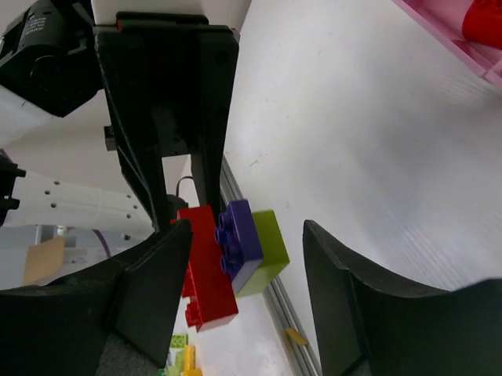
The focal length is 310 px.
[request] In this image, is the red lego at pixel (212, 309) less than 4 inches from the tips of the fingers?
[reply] Yes.
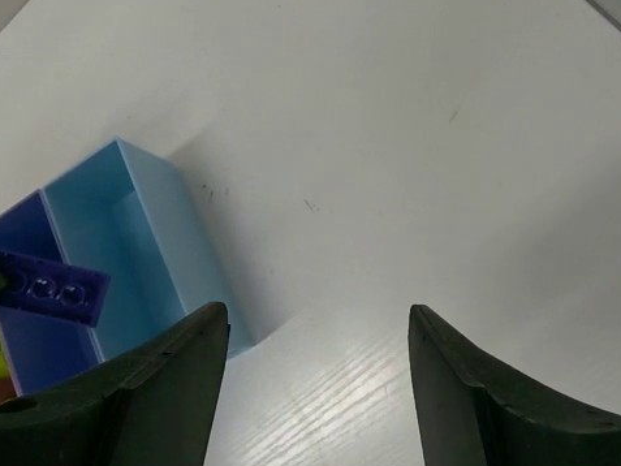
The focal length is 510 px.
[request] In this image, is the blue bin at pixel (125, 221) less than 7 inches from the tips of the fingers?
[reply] No.
